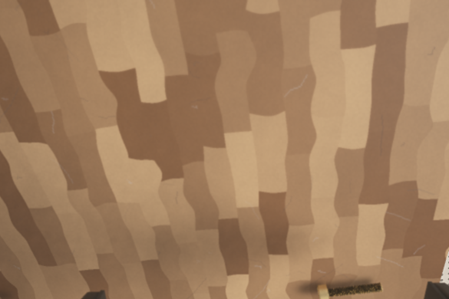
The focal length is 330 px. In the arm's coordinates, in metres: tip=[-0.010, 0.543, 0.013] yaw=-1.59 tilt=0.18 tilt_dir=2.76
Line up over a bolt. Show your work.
Bolt: at (346, 290)
Spot straight below the gripper: (263, 230)
Error right in the picture ≈ 0.036 m
Error up in the picture ≈ -0.028 m
Picture right, in the arm's axes = (cos(yaw), sin(yaw)) = (cos(-1.59), sin(-1.59)) = (-0.019, -1.000)
Picture up, in the arm's axes = (-sin(yaw), cos(yaw)) = (1.000, -0.019)
Move = error right · picture right + error up · picture up = 0.036 · (-0.019, -1.000) + (-0.028) · (1.000, -0.019) = (-0.029, -0.035) m
New position = tip + move = (-0.010, 0.543) + (-0.029, -0.035) = (-0.039, 0.508) m
Length of the move = √((-0.029)² + (-0.035)²) = 0.045 m
Lined up before moving (within 0.02 m)? 0.045 ≥ 0.02, so no
